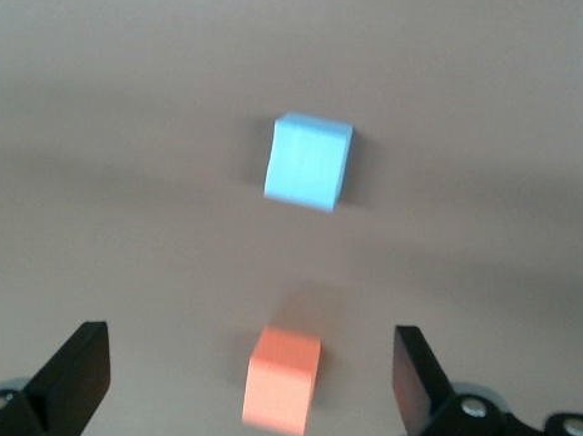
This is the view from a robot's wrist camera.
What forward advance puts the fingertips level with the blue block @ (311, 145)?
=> ~0.23 m.
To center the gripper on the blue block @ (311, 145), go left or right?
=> Right.
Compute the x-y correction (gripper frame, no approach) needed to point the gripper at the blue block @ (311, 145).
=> 0.03 m right / 0.04 m up.
